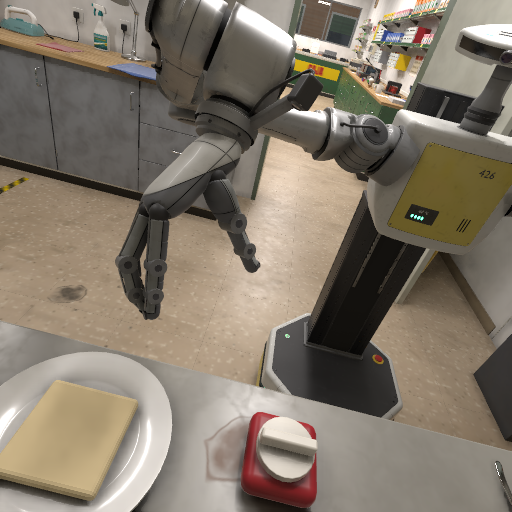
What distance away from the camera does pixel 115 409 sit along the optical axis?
1.208ft

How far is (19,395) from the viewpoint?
0.366 meters

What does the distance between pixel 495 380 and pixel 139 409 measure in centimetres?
187.2

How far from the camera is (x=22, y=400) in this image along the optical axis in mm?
364

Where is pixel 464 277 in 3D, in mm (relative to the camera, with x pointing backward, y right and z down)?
(-2498, 1556, 160)

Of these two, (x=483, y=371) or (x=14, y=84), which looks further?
(x=14, y=84)

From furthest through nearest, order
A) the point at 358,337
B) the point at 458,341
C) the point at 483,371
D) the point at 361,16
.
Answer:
the point at 361,16, the point at 458,341, the point at 483,371, the point at 358,337

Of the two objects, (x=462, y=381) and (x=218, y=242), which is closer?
(x=462, y=381)

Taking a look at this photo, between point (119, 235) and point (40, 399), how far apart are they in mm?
1913

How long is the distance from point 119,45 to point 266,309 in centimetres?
222.5

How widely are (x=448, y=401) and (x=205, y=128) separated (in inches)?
71.97

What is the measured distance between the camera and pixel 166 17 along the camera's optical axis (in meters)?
0.299

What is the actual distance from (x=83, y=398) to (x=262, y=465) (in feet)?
0.680

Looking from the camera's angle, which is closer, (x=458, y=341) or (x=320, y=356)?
(x=320, y=356)

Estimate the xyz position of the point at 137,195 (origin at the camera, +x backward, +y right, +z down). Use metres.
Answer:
(-2.523, -0.893, -0.456)

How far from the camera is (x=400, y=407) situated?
123.2 centimetres

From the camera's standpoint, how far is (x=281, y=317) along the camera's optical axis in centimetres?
184.9

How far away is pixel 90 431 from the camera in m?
0.345

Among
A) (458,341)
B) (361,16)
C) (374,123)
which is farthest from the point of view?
(361,16)

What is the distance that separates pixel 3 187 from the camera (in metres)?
2.301

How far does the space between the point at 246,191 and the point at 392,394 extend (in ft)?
6.930

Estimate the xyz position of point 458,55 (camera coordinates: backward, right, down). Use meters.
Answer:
(-1.936, 1.171, -1.160)

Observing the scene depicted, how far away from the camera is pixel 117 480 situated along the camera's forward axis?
32.5 cm
